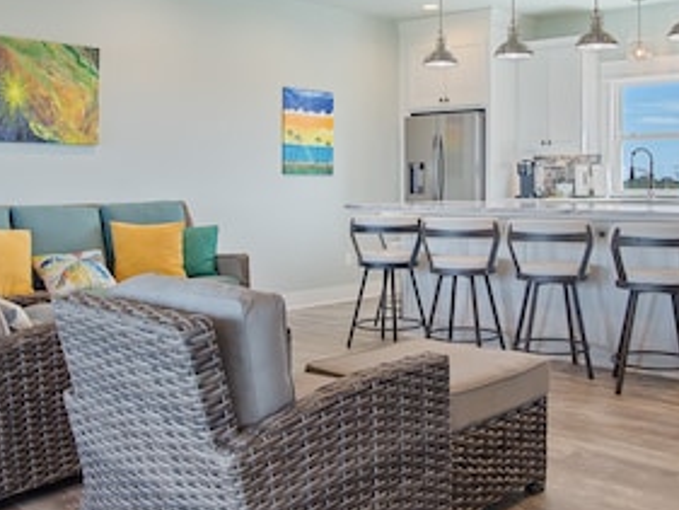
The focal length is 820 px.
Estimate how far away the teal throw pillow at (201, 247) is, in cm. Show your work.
Opposite edges: (202, 225), (200, 276)
Physical size ~ 35.5 cm
Apparent size = sqrt((202 - 200)**2 + (276 - 225)**2) = 51 px
Distance = focal length * physical size / apparent size = 820 * 35.5 / 51 = 570.8 cm
